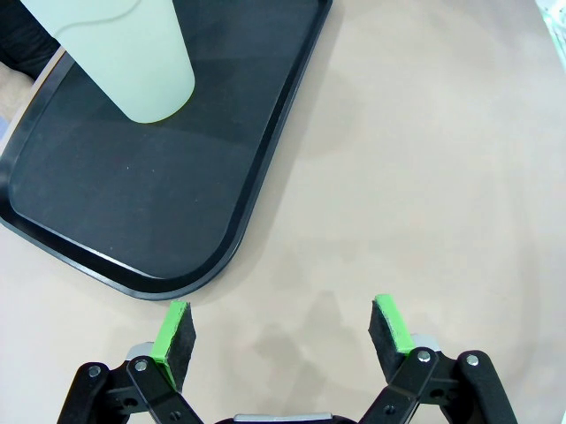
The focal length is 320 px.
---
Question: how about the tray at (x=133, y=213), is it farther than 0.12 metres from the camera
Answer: Yes.

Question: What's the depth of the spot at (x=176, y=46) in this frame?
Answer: Roughly 0.186 metres.

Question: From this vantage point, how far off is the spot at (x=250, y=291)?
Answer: Roughly 0.192 metres.

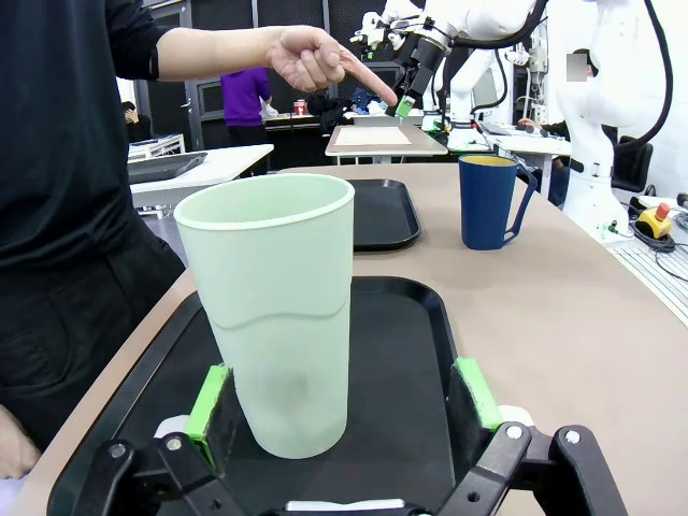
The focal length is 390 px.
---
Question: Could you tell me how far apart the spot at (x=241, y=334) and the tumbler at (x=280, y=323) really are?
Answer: Roughly 0.020 metres.

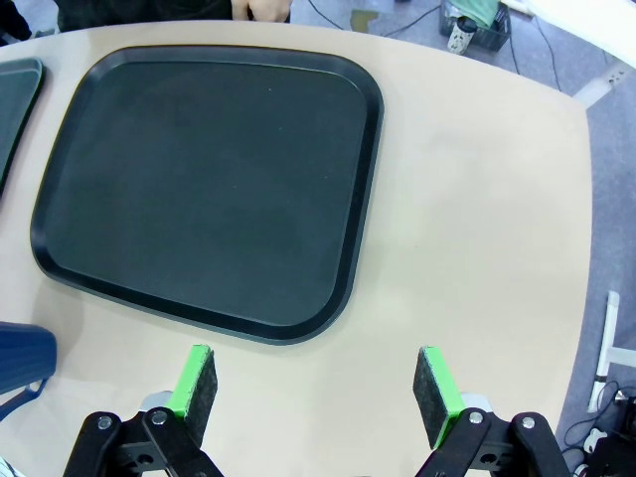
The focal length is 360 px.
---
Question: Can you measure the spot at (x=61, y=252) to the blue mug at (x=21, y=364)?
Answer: Roughly 0.125 metres.

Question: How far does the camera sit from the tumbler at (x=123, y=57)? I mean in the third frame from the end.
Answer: Roughly 0.158 metres.

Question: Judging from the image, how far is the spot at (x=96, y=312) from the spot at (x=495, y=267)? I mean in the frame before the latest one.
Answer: Roughly 0.474 metres.

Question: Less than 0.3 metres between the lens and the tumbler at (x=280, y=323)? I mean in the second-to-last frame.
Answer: Yes.

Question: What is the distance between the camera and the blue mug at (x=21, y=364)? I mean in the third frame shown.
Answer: Roughly 0.239 metres.

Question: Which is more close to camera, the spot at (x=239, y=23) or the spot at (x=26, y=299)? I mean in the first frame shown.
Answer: The spot at (x=26, y=299).

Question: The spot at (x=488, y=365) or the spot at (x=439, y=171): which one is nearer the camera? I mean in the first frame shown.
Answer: The spot at (x=488, y=365).

